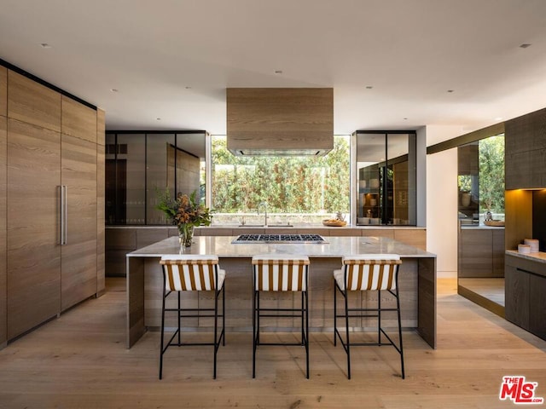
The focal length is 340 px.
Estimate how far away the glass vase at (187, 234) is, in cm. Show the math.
Endpoints: (186, 225), (186, 247)
Physical size ≈ 23.5 cm
Size in the image = 247 - 225 = 22 px
Depth = focal length × physical size / size in the image = 340 × 23.5 / 22 = 363.2 cm
